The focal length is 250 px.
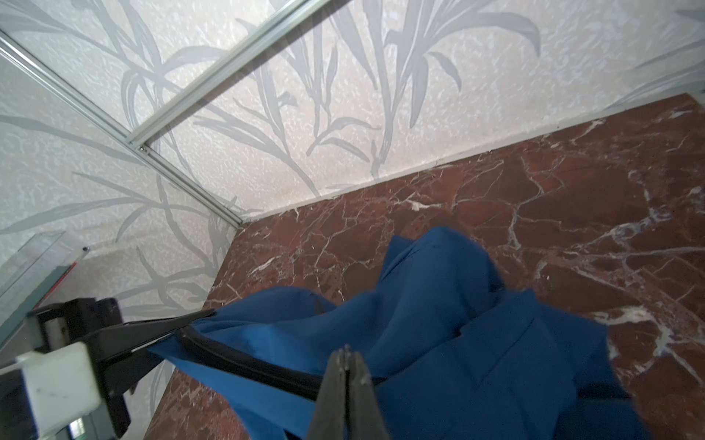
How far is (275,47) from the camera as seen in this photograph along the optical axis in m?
0.486

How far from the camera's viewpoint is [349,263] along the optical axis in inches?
22.20

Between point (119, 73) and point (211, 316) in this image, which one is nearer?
point (211, 316)

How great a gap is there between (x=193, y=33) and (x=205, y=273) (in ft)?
2.176

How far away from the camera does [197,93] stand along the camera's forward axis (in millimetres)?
551

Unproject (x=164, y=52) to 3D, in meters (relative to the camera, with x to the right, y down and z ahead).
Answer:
(-0.380, -0.338, 0.525)

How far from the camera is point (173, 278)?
0.776 metres

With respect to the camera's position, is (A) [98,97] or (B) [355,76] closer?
(B) [355,76]

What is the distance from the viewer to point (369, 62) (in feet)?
1.571

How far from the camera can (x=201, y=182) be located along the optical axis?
0.844 meters

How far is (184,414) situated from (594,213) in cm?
88.2

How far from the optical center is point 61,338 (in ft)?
0.580

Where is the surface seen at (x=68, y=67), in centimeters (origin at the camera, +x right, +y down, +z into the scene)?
(-64.8, -34.3, 58.4)

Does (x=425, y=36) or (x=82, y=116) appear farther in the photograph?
(x=82, y=116)

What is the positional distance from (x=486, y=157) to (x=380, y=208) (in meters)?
0.247

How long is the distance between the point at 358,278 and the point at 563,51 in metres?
0.519

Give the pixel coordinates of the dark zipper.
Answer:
[248,366]

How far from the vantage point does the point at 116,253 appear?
671 mm
